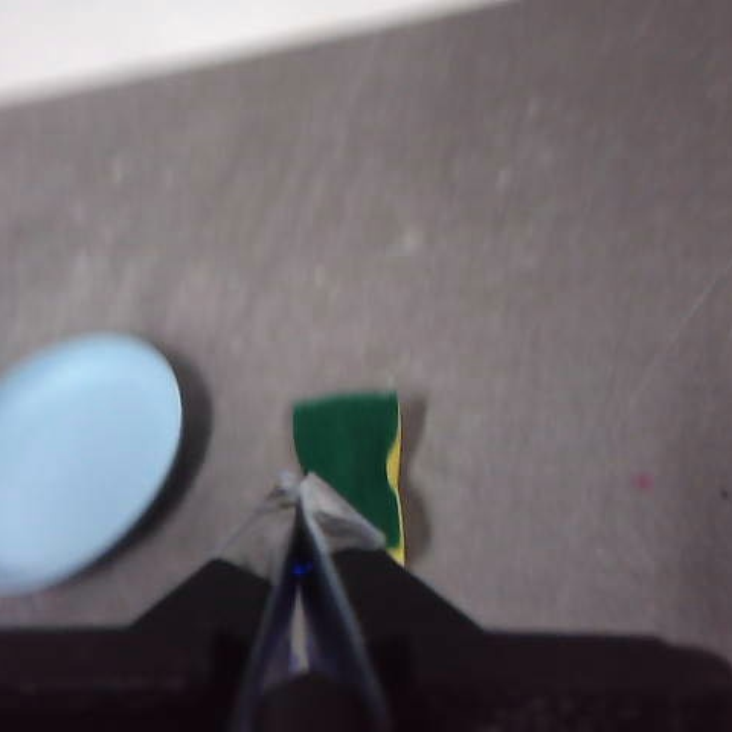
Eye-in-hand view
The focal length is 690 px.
Q: What's the horizontal offset of the plate at pixel (x=55, y=462) from the tool tip in this view?
a: right: 17.9 centimeters b: left: 17.9 centimeters
A: b
Q: how far is the sponge at pixel (x=353, y=462) off the gripper centerline, left or right?
a: left: 3.1 centimeters b: right: 3.1 centimeters
A: b
